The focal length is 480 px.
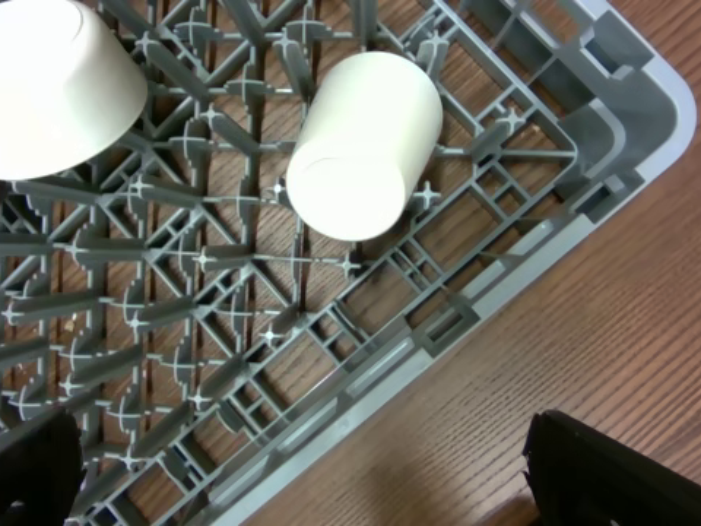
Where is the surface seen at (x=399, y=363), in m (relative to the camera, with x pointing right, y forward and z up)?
(0.023, 0.236, -0.049)

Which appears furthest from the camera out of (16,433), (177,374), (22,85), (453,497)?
(453,497)

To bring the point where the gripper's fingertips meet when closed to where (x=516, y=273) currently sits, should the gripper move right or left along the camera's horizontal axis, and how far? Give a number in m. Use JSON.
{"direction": "right", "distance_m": 0.086}

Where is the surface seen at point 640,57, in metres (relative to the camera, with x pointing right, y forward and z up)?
(0.131, 0.228, 0.094)

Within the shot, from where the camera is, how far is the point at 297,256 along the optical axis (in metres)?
0.323

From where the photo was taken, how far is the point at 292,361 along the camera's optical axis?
0.331 meters

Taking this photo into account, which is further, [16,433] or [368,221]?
[368,221]

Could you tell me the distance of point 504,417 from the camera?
0.334 metres

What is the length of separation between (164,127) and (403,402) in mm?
254

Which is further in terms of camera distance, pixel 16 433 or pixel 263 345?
pixel 263 345

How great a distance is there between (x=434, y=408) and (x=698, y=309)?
0.181 metres

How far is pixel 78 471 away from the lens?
0.091 metres

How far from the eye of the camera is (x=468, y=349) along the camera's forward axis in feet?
1.091

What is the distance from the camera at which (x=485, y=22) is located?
313 millimetres

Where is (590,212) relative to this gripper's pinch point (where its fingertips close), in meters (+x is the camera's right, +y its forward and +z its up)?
(0.123, 0.141, 0.058)

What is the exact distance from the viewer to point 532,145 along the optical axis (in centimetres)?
31.9

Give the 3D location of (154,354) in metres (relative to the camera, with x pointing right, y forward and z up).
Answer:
(-0.142, 0.330, -0.066)

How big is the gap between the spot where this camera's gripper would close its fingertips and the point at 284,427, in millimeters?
228

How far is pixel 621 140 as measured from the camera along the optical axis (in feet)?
0.868

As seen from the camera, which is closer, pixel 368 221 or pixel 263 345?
pixel 368 221

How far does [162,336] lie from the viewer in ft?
1.096

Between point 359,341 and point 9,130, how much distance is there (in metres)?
0.239

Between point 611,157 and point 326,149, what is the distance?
161 millimetres

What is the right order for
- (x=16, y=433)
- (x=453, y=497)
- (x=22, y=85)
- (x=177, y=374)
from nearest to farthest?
(x=16, y=433), (x=22, y=85), (x=177, y=374), (x=453, y=497)

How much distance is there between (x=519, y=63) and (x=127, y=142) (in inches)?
10.15

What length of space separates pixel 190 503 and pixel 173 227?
19.5 centimetres

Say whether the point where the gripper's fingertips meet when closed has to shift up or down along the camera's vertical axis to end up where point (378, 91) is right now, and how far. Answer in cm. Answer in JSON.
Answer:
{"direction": "up", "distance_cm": 11.8}
